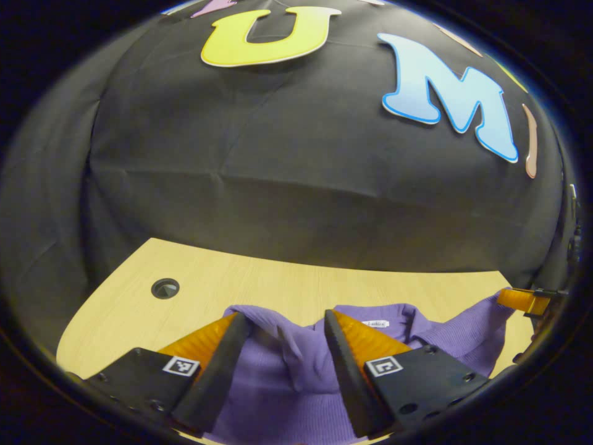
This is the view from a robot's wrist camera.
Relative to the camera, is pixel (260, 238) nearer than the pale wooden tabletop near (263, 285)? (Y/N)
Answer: N
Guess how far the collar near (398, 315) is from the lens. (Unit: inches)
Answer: 11.2 inches
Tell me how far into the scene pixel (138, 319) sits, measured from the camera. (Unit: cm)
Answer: 20.4 centimeters
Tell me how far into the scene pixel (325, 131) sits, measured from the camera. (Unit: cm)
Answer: 29.1 centimeters
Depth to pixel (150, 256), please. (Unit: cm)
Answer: 35.7 centimeters
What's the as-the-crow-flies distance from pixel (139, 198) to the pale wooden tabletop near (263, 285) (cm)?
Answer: 39.6 centimeters
